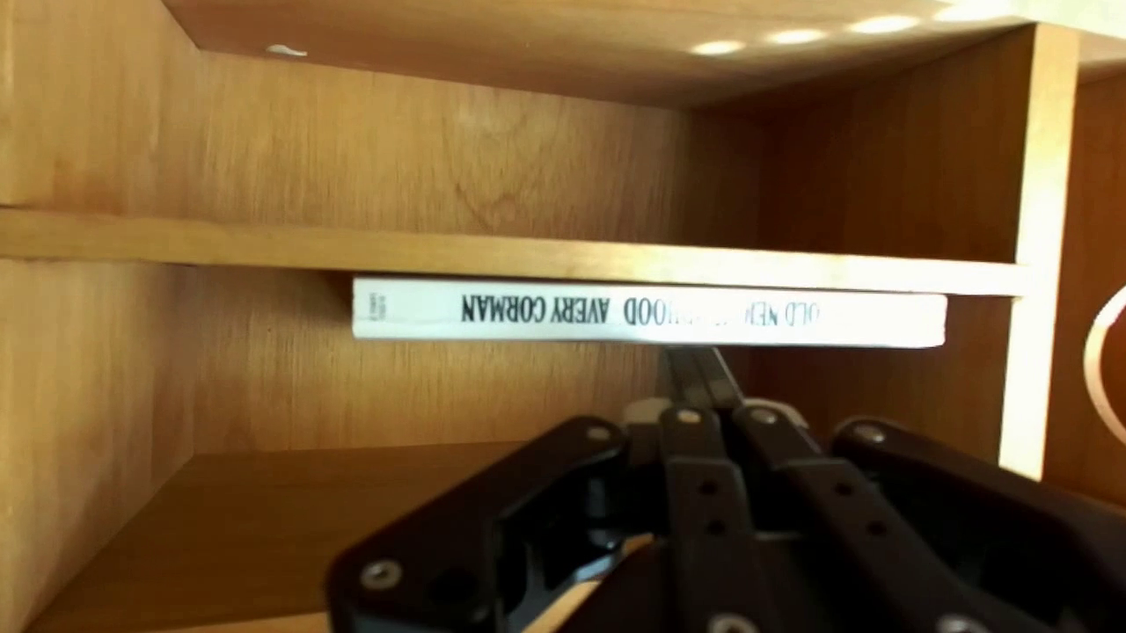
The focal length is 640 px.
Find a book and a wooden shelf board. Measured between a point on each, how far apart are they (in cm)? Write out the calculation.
Book: pixel (412, 309), depth ≈ 15.8 cm
Wooden shelf board: pixel (53, 236), depth ≈ 12.4 cm
Difference across the image ≈ 6.2 cm
Depth difference = 15.8 − 12.4 = 3.4 cm
Straight-line distance = √(difference across the image² + depth difference²) = √(6.2² + 3.4²) = 7.1 cm
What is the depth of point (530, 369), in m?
0.30
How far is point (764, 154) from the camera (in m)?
0.33
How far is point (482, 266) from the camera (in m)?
0.15
